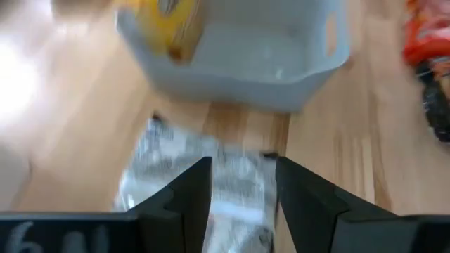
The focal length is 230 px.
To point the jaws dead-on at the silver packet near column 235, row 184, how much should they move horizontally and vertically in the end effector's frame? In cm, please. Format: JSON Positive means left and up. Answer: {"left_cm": 0.3, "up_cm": -4.8}
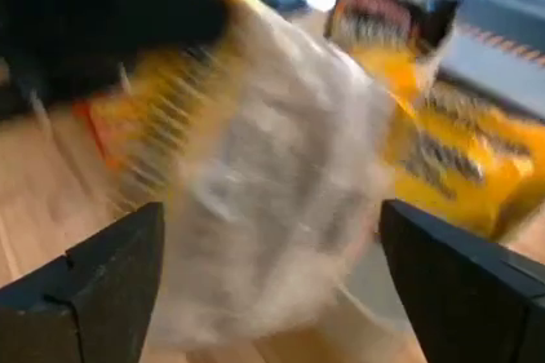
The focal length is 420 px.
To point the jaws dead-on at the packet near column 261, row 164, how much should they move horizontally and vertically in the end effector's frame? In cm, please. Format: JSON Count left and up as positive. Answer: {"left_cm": 0.3, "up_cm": 0.3}
